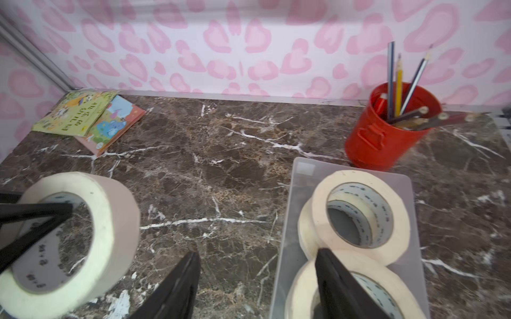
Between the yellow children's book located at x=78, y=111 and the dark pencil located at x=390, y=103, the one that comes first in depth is the dark pencil.
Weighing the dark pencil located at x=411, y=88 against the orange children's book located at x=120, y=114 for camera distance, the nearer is the dark pencil.
